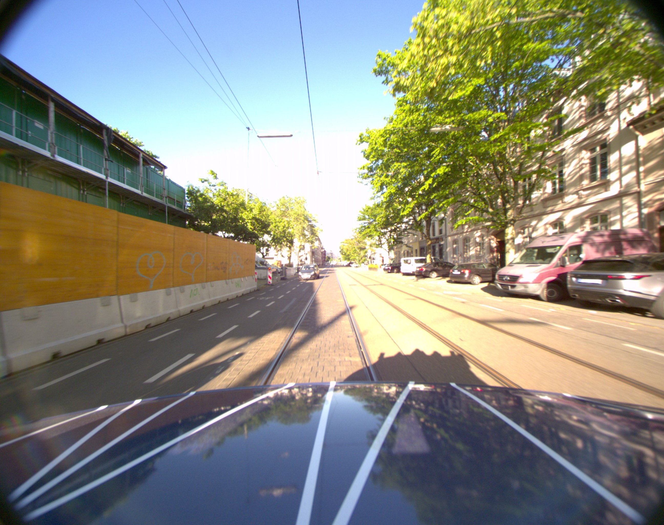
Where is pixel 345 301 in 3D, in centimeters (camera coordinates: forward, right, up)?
(999, 54, -157)

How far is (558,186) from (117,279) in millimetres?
21872

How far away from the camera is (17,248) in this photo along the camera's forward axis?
12.6ft

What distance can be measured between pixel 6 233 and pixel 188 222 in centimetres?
2142

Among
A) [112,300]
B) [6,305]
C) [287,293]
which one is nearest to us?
[6,305]

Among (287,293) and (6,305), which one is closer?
(6,305)

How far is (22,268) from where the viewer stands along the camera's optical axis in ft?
12.8

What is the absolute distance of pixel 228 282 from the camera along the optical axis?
1158 centimetres

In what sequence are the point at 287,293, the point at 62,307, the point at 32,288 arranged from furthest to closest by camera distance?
the point at 287,293
the point at 62,307
the point at 32,288

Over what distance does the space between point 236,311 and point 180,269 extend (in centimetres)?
244

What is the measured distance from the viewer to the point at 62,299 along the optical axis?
14.8ft

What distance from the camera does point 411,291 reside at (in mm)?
12489

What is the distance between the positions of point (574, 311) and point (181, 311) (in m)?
12.8

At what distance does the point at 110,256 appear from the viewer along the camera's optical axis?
5427 mm

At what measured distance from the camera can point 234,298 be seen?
39.3 feet

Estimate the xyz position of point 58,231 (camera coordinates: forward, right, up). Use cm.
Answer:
(440, -518, 62)

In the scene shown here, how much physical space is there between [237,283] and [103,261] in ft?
24.5

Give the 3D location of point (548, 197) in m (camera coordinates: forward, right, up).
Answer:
(15.09, 13.90, 4.41)

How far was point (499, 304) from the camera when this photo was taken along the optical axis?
347 inches

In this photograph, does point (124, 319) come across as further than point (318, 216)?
No

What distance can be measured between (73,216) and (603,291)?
1273cm

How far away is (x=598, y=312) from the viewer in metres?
7.12

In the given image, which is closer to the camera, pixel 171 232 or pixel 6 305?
pixel 6 305
